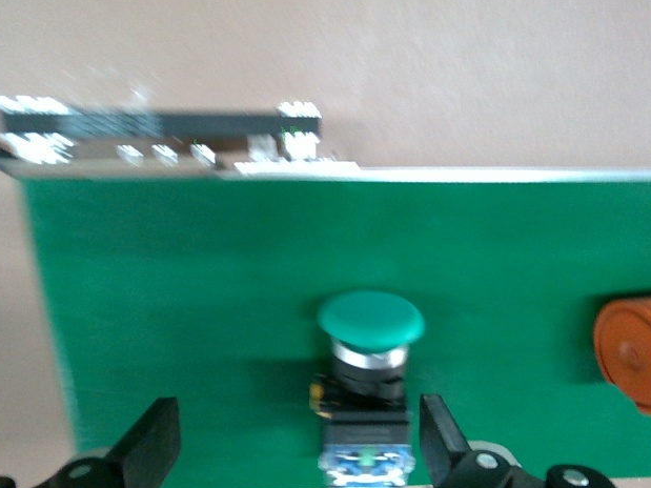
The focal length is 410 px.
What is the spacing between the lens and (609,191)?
0.529 feet

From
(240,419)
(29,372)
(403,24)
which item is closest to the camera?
(240,419)

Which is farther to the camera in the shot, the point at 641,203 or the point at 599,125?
the point at 599,125

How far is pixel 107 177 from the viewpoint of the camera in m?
0.157

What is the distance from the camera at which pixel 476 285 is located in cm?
17.0

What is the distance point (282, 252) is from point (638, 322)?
0.147m

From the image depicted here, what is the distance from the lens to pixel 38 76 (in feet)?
0.687

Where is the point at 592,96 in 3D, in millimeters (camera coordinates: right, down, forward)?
(146, -81, 222)

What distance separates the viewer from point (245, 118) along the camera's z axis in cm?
17.6

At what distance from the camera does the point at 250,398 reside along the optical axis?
0.589 ft

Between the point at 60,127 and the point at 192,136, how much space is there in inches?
1.92

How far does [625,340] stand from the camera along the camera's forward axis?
167mm

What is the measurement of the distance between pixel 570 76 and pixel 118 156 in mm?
229

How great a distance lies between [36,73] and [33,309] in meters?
0.134

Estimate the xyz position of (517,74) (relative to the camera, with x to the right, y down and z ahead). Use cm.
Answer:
(10.3, -9.1, 21.8)

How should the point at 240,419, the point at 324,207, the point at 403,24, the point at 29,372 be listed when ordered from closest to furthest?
the point at 324,207
the point at 240,419
the point at 403,24
the point at 29,372

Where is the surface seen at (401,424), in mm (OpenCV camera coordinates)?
(30, 71, 158)

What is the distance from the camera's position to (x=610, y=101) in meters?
0.223

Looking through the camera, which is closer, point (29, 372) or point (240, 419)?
point (240, 419)

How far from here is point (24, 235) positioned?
0.231 m

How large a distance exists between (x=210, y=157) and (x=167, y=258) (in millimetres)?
45

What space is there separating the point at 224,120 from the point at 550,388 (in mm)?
187

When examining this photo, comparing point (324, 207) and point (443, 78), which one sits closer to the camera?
point (324, 207)
